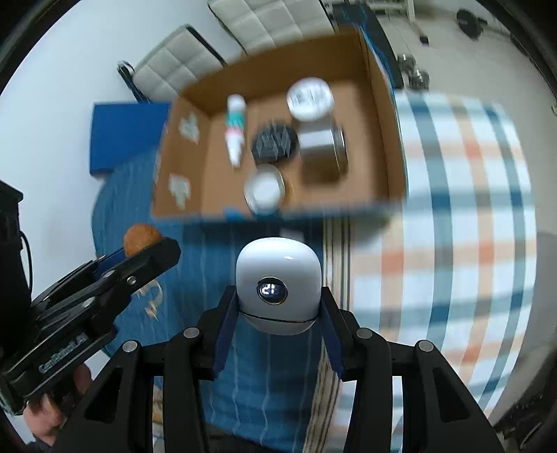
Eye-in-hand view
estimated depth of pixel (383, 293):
25.1 centimeters
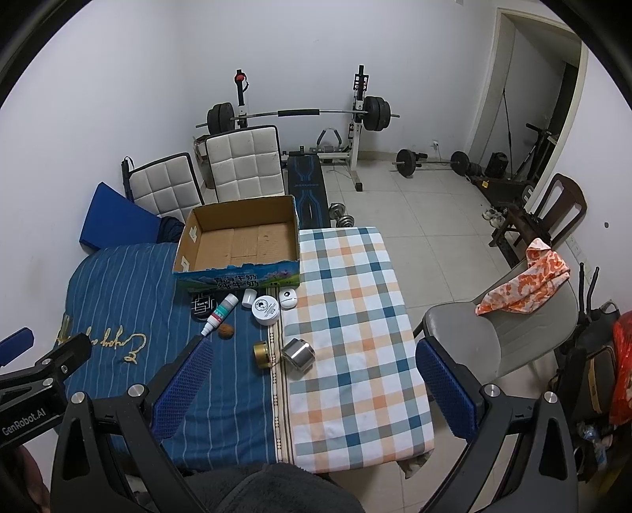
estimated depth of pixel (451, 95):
175.1 centimeters
